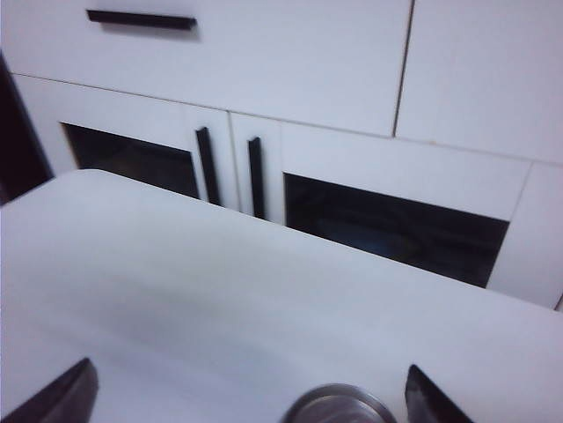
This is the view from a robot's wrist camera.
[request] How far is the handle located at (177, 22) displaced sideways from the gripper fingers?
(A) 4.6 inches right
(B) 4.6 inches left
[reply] (B) 4.6 inches left
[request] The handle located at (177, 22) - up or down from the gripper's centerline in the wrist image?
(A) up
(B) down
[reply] (A) up
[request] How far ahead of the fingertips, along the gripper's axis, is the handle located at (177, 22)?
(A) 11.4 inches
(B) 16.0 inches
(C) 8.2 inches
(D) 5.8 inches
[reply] (B) 16.0 inches
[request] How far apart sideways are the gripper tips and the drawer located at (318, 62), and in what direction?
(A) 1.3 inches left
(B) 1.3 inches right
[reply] (B) 1.3 inches right
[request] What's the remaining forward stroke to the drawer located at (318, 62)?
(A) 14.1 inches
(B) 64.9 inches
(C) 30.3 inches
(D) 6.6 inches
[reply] (A) 14.1 inches
